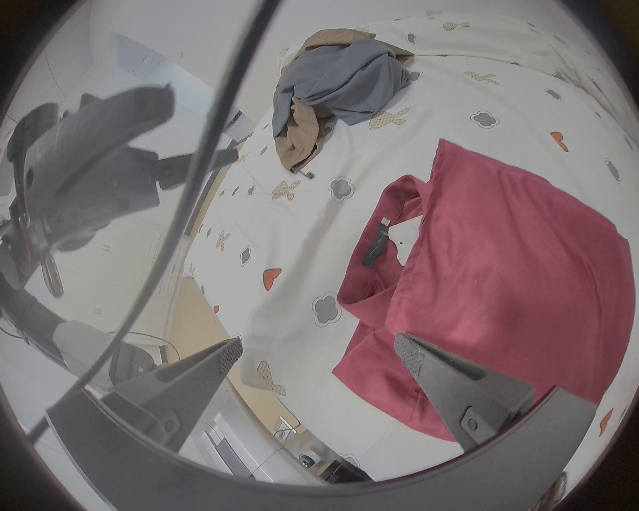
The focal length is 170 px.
(1) At what distance from the camera does point <401, 162> appear? Give it in m.
Solution: 0.220
(2) Find the depth of point <359, 384>. Give it in m.
Solution: 0.150
(3) Quick one: depth of point <300, 372>? Give it in m.
Solution: 0.211
(4) In terms of depth, which comes first from the camera: point <319, 311> or point <391, 104>?
Solution: point <319, 311>
(5) How much is the distance from point <322, 253> to point <319, 311>? Give it in m.
Solution: 0.083
